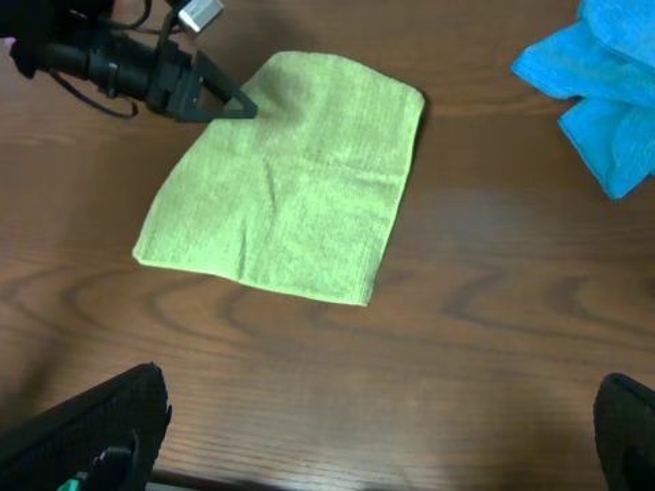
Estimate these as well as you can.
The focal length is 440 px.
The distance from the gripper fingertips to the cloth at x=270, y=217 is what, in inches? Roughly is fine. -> My estimate: 16 in.
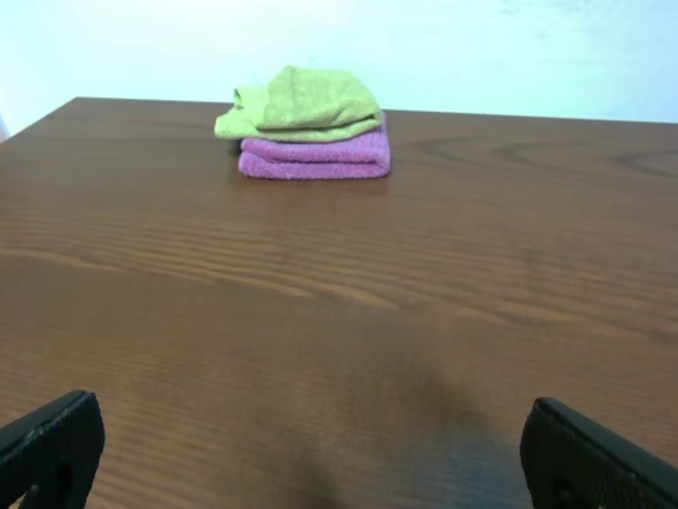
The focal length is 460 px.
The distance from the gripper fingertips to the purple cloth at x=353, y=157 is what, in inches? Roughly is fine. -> My estimate: 15 in.
